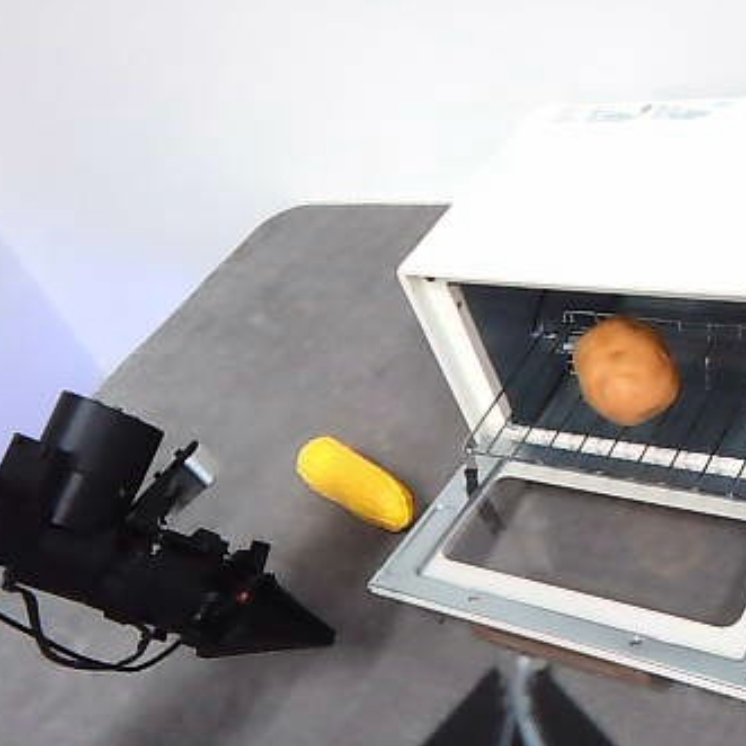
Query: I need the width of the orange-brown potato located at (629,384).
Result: Best guess: 6.0 centimetres.
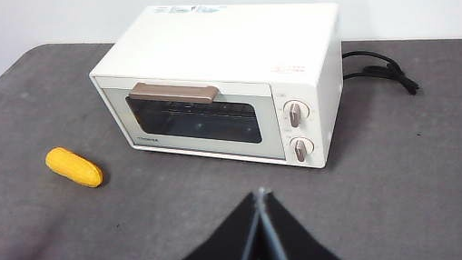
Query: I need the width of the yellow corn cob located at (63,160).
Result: Best guess: 4.2 centimetres.
